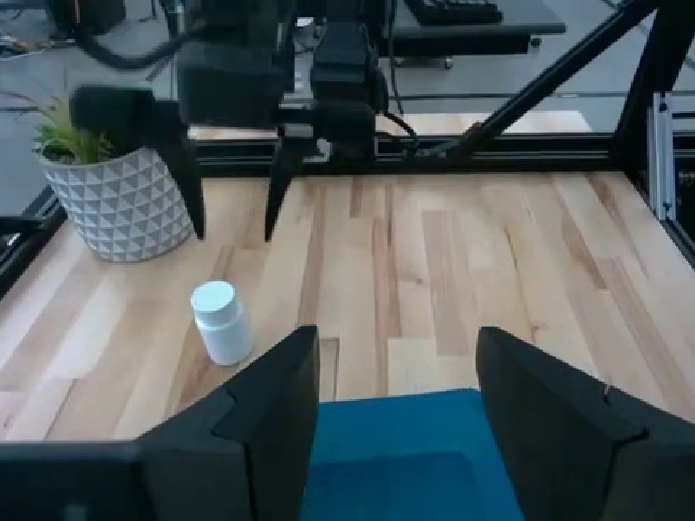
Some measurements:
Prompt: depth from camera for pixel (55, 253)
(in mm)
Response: The depth is 552 mm.

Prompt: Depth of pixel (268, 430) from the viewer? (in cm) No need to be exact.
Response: About 6 cm from the camera.

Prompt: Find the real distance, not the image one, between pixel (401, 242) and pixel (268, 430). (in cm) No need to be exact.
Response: approx 48 cm

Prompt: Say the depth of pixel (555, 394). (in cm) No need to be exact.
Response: 7 cm.

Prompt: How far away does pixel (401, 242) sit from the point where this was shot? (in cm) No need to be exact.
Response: The depth is 54 cm.

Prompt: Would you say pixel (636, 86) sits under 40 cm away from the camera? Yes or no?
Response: No.

